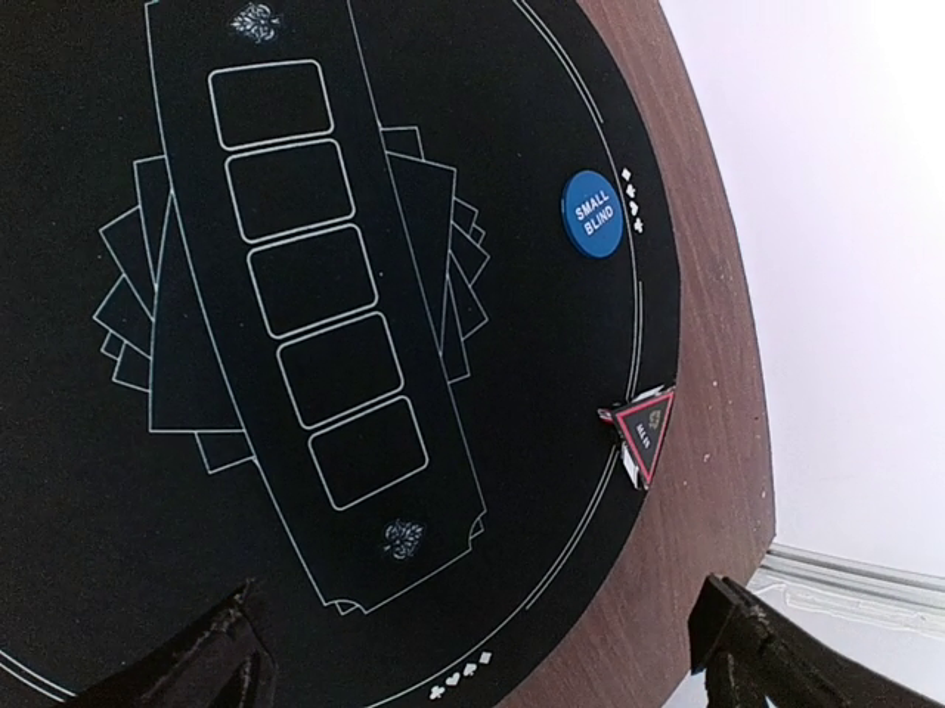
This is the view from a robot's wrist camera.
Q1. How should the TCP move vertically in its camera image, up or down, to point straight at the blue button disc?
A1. up

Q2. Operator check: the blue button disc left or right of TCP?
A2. right

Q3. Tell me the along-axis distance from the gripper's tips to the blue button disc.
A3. 209 millimetres

